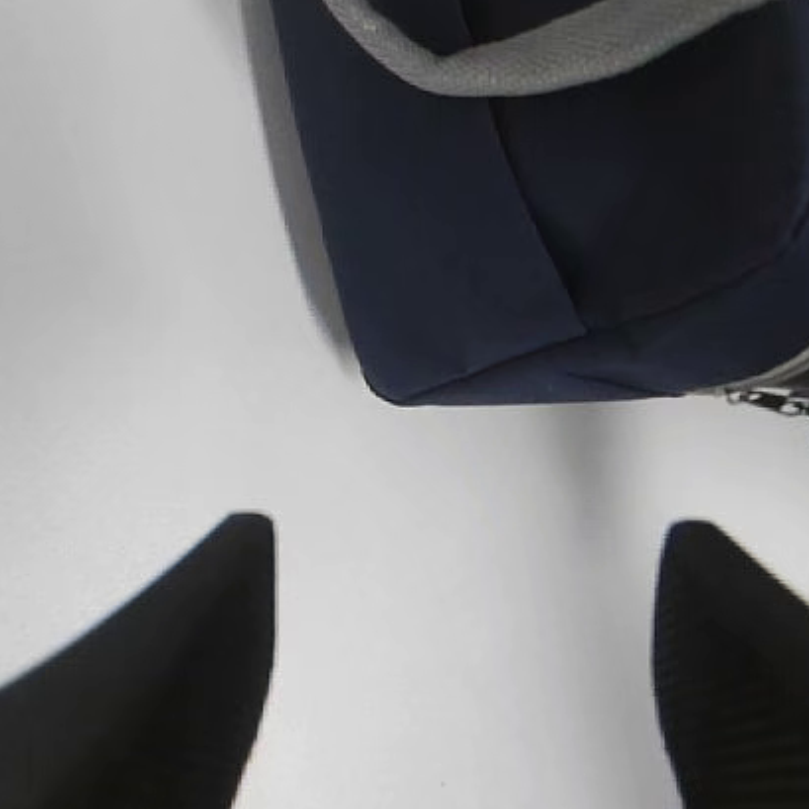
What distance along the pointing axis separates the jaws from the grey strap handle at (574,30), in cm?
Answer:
Roughly 11.7cm.
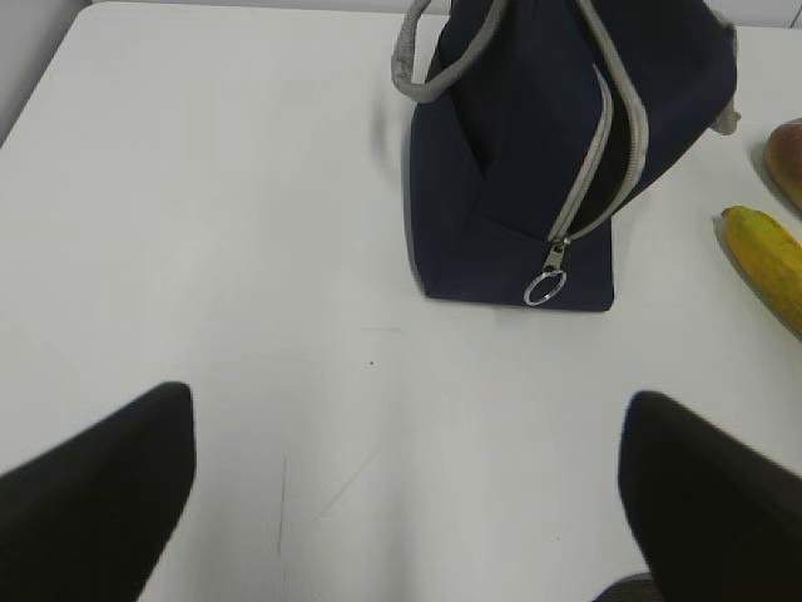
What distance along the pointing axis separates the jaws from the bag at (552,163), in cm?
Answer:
Roughly 21.9cm.
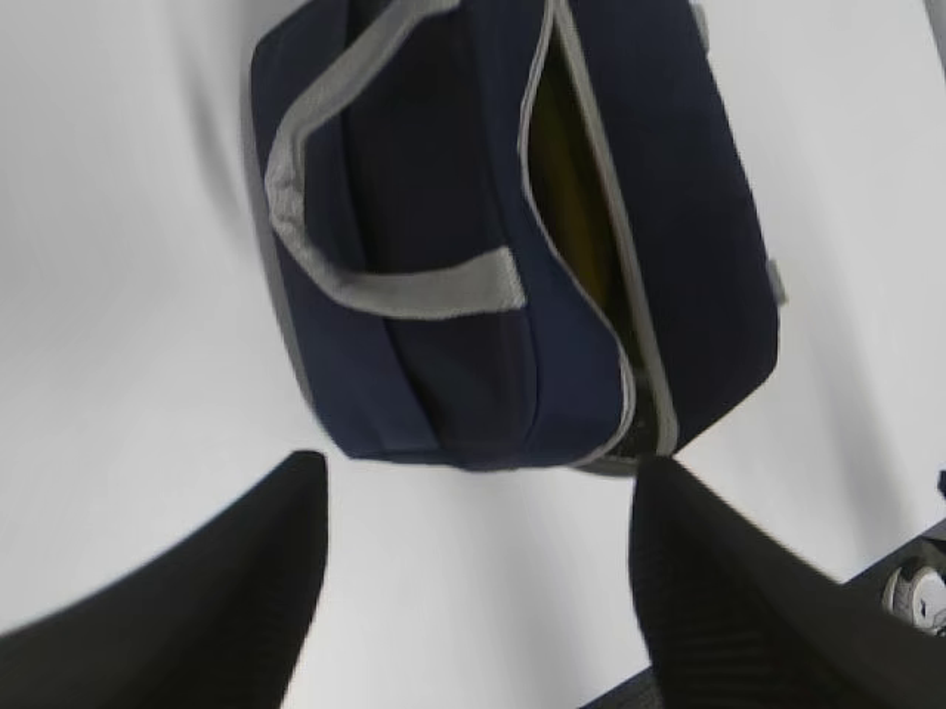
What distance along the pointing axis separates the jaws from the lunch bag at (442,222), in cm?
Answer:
Roughly 13.2cm.
